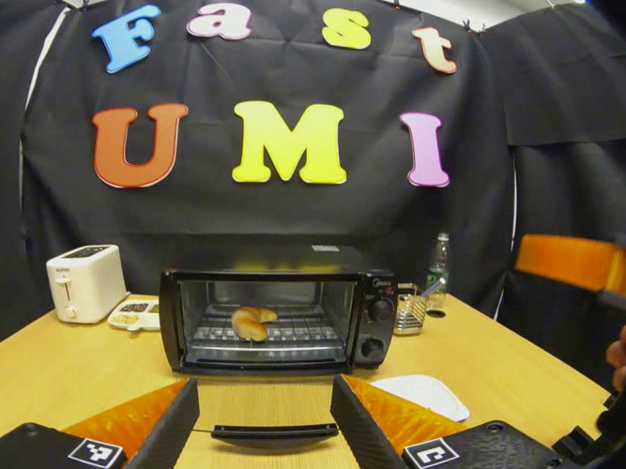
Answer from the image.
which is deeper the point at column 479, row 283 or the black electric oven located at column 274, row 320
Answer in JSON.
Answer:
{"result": "point at column 479, row 283"}
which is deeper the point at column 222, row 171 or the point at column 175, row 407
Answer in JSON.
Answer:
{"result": "point at column 222, row 171"}
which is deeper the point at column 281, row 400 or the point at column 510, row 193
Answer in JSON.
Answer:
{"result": "point at column 510, row 193"}
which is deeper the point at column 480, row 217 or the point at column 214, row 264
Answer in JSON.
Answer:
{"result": "point at column 480, row 217"}
